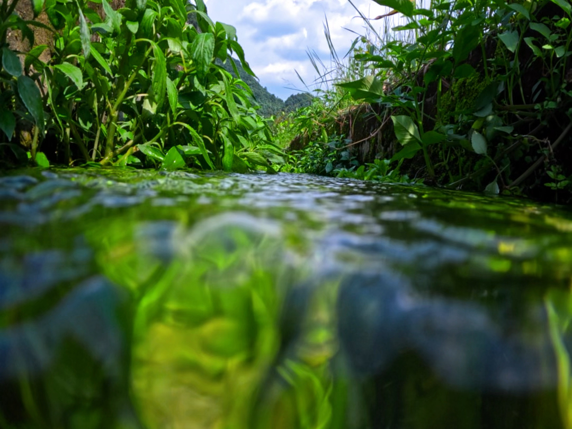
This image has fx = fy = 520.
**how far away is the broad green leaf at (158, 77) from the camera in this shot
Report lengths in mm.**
Approx. 897 millimeters.

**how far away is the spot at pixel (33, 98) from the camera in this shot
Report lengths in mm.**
Approx. 754 millimeters.

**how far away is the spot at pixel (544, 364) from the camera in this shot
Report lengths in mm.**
Approx. 421 millimeters.

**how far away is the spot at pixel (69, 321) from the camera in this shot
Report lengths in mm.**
Approx. 412 millimeters.

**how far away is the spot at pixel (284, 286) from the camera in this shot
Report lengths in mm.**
Approx. 432 millimeters.

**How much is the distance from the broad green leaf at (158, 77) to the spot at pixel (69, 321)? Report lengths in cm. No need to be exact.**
Approx. 58 centimeters.

